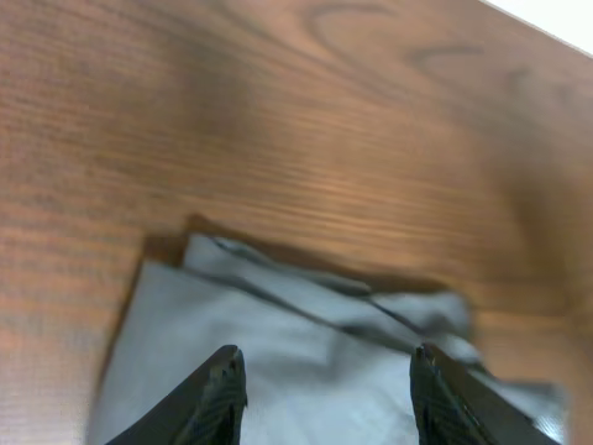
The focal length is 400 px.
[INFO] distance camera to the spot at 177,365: 23 cm
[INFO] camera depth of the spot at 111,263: 23 cm
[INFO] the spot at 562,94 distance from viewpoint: 43 cm
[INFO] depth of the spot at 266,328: 25 cm
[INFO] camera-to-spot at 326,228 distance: 28 cm
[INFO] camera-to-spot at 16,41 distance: 23 cm
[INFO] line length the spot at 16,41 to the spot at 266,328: 21 cm
